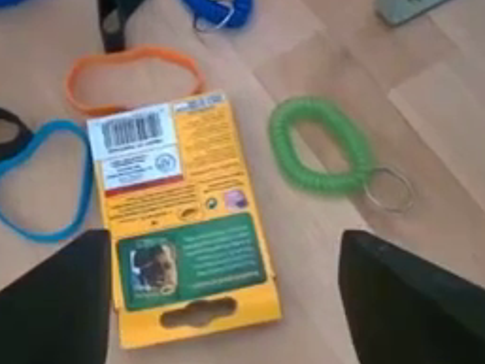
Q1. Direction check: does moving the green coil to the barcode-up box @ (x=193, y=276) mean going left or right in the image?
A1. left

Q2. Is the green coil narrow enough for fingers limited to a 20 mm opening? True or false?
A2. false

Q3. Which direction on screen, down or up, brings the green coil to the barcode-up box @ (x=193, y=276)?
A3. down

